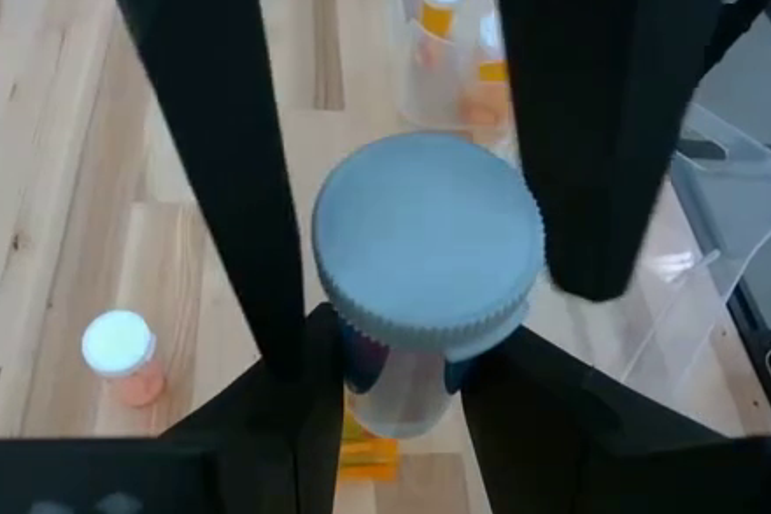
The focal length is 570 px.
To line the pale ribbed cap seen at (428, 248) up vertically with the white-capped orange bottle seen at (121, 356) in the picture, must the pale ribbed cap seen at (428, 248) slide to the left?
Answer: Yes.
Would moving the gripper rightward in the image take it from the pale ribbed cap seen at (428, 248) toward the white-capped orange bottle seen at (121, 356)?
Answer: No.
